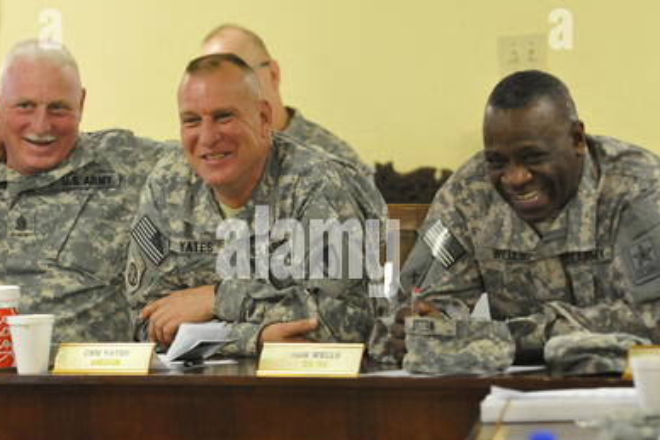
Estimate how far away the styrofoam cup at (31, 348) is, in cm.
572.0
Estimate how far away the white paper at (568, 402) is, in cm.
527.0
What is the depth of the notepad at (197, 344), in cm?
575.8
